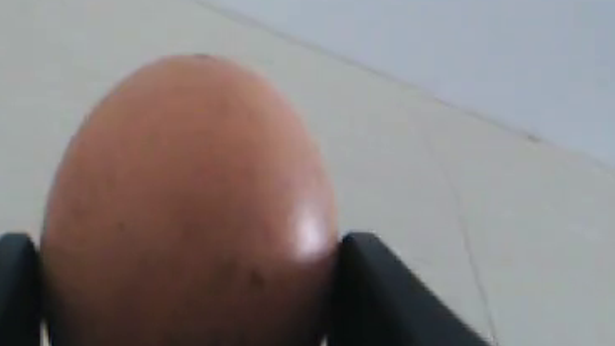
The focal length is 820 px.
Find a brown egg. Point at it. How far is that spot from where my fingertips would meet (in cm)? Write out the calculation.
Where the fingertips would meet: at (187, 293), depth ≈ 12.0 cm
Brown egg: at (191, 234), depth ≈ 10.3 cm
Ahead = object depth - fingertip depth = 10.3 - 12.0 = -1.7 cm
Right of the fingertips ≈ 0.1 cm
Down from the fingertips ≈ -1.2 cm
Distance = √(ahead² + right² + down²) = √((-1.7)² + 0.1² + (-1.2)²) = 2.1 cm
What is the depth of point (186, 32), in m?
0.568
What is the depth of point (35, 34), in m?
0.496
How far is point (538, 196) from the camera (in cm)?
64.8
